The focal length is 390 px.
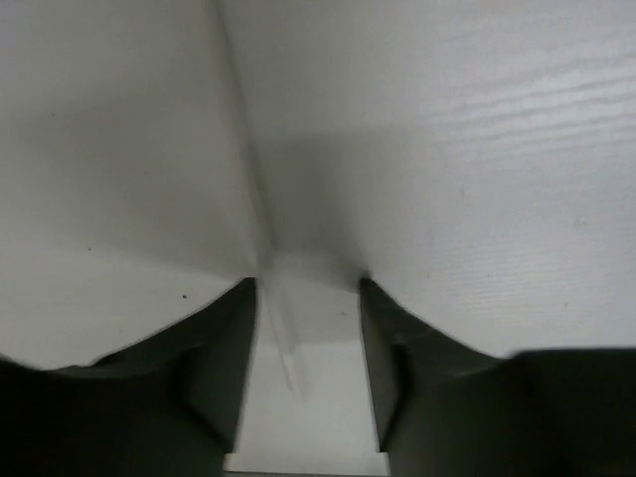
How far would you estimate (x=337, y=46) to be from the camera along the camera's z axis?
9.1 cm

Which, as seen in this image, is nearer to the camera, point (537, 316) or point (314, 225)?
point (314, 225)

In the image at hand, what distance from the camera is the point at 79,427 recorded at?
4.8cm

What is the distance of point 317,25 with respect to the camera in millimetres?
88

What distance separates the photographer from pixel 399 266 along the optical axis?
0.140 metres

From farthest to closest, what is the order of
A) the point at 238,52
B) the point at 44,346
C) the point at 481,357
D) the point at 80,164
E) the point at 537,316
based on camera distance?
the point at 44,346 → the point at 537,316 → the point at 80,164 → the point at 238,52 → the point at 481,357

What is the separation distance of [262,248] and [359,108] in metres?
0.062

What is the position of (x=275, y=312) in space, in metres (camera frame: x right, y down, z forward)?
(-0.019, 0.029, 0.167)

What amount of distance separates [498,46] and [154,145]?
0.095 metres

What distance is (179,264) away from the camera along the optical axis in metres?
0.151

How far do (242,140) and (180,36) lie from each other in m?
0.030

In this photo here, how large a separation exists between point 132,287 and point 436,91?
140 millimetres

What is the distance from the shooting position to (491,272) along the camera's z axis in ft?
0.451

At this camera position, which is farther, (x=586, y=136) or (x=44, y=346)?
(x=44, y=346)

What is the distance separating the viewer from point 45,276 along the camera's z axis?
16.5cm

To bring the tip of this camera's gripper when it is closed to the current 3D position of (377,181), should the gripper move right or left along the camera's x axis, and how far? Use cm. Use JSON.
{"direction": "right", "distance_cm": 2.3}

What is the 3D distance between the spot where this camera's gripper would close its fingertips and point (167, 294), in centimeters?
6.2

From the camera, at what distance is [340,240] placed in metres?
0.134

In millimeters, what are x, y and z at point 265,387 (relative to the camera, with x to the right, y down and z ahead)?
(-31, 80, 217)

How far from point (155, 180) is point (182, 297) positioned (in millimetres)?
61

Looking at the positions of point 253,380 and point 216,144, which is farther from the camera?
point 253,380

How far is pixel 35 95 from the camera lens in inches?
4.21

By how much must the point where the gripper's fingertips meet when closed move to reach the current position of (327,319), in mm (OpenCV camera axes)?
(9, 16, 17)

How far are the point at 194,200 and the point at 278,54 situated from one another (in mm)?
56

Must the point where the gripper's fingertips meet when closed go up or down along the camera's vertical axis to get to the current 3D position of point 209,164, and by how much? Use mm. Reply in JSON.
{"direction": "up", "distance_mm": 40}

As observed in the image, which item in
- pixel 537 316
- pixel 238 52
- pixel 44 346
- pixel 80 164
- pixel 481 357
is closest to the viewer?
pixel 481 357

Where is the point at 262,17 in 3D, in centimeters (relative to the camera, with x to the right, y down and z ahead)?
(-1.3, -5.2, 8.8)
